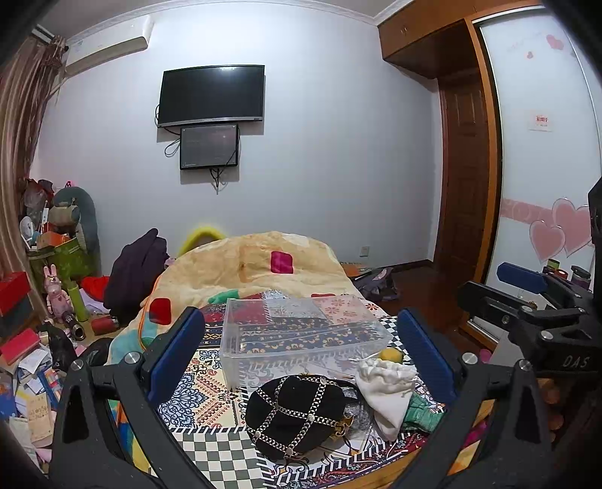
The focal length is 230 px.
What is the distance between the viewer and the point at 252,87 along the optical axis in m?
1.28

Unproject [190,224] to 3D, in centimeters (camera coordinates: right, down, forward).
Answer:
(-78.1, -13.0, 149.5)

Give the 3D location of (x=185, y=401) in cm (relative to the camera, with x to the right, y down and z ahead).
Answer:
(-16.5, 22.6, 24.0)

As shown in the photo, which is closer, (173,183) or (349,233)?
(173,183)

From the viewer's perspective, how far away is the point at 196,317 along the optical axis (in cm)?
9.9

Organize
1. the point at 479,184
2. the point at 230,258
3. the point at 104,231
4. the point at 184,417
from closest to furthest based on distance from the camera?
the point at 184,417 < the point at 230,258 < the point at 104,231 < the point at 479,184

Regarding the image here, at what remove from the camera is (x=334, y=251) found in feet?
6.18

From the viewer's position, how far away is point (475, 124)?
139.4 cm

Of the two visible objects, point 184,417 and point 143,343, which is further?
point 143,343

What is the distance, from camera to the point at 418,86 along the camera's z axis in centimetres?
169.0

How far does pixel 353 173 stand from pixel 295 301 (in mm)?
1520

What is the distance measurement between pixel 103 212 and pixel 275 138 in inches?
55.68

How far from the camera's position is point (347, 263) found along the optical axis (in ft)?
5.88

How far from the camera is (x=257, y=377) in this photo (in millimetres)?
287

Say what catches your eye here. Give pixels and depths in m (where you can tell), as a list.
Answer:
- yellow sponge (390, 354): 0.291 m
- wardrobe (542, 151)
- green cloth (421, 412): 0.207 m
- yellow blanket (263, 263): 0.822 m
- empty clear plastic box (301, 331)
- chain net (297, 414)

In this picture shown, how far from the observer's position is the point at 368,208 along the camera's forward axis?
1870mm

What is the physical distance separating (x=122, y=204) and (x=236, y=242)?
1.16m

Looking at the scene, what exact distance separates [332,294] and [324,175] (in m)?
1.17
